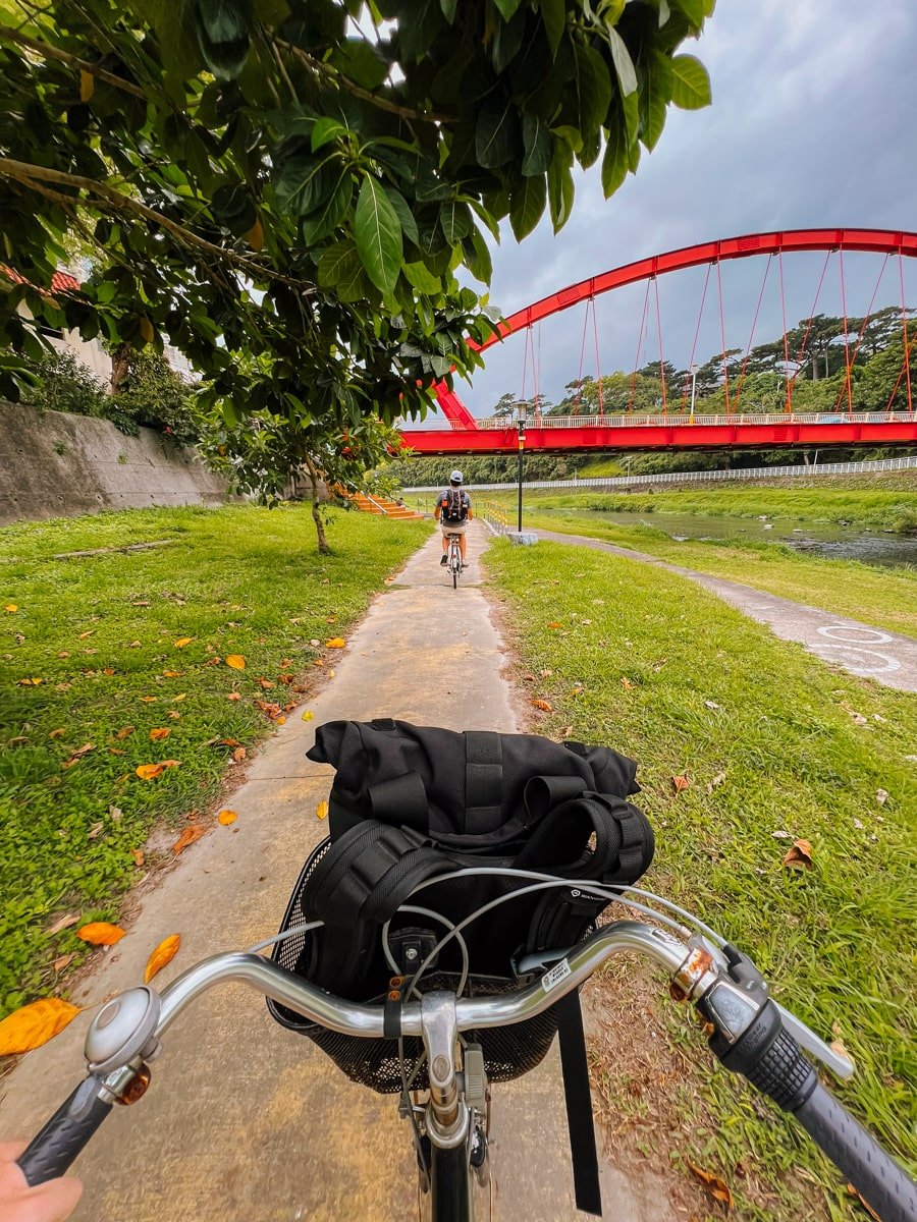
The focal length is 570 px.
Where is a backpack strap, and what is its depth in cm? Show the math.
Location: (482, 781)
Endpoints: (482, 835), (483, 729)
Apparent size = √((483 - 482)² + (835 - 729)²) = 106 px
True size ≈ 12.5 cm
Distance = focal length × true size / apparent size = 570 × 12.5 / 106 = 67.2 cm
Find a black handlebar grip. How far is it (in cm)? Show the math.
Location: (63, 1134)
Endpoints: (27, 1181), (98, 1082)
Apparent size = √((98 - 27)² + (1181 - 1082)²) = 122 px
True size ≈ 8.3 cm
Distance = focal length × true size / apparent size = 570 × 8.3 / 122 = 38.8 cm
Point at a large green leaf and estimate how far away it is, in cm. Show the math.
Location: (378, 234)
Endpoints: (368, 175), (386, 293)
Apparent size = √((386 - 368)² + (293 - 175)²) = 119 px
True size ≈ 14.3 cm
Distance = focal length × true size / apparent size = 570 × 14.3 / 119 = 68.5 cm
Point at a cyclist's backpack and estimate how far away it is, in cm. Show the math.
Location: (444, 833)
Endpoints: (466, 731), (580, 1204)
Apparent size = √((580 - 466)² + (1204 - 731)²) = 487 px
True size ≈ 54.3 cm
Distance = focal length × true size / apparent size = 570 × 54.3 / 487 = 63.6 cm
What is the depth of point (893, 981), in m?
0.917
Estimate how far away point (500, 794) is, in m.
0.674
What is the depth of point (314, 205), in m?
0.707
